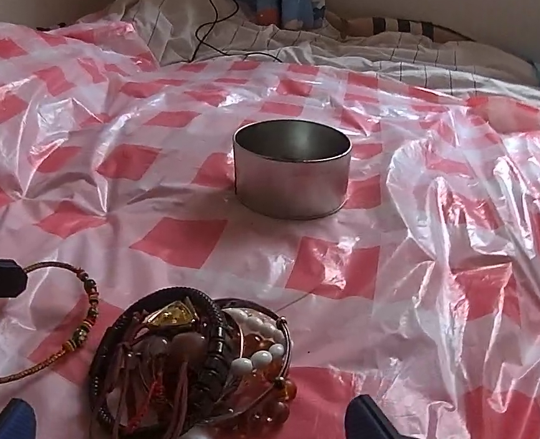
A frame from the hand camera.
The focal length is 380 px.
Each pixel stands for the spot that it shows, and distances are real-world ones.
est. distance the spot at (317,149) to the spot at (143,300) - 0.23 m
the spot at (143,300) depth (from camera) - 0.19 m
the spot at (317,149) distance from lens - 0.35 m
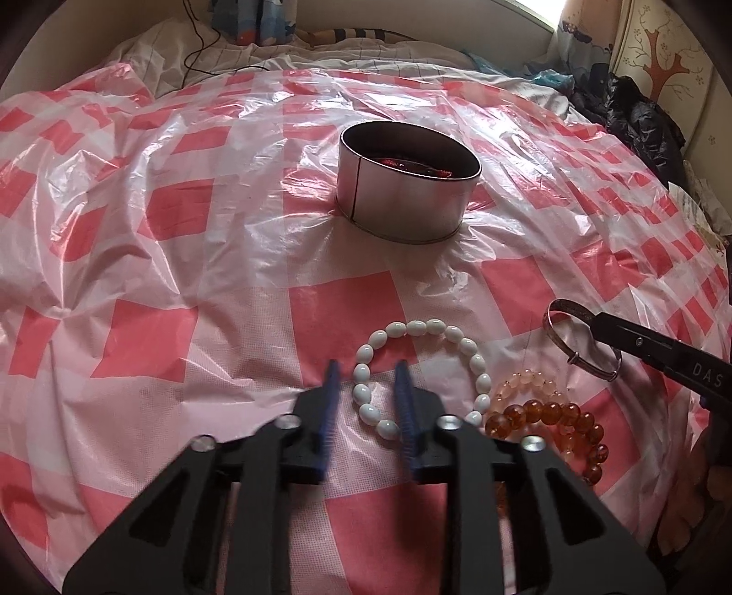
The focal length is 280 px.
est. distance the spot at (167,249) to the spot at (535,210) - 0.29 m
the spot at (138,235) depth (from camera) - 0.14 m
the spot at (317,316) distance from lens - 0.14 m
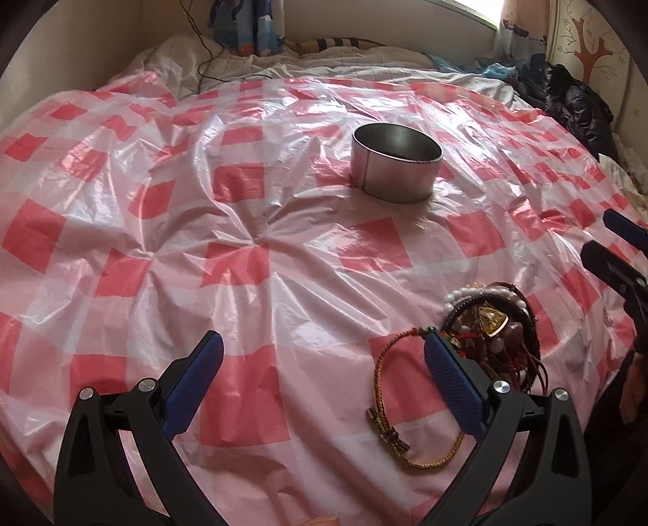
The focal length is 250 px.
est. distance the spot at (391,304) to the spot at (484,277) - 0.10 m
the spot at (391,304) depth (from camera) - 0.16 m
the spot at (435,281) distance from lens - 0.18 m
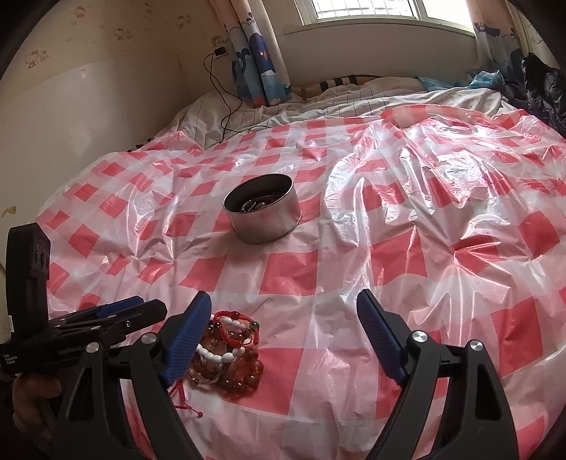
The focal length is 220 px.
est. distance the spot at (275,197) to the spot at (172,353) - 0.27 m
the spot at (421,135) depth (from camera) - 0.38 m
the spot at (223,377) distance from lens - 0.14 m
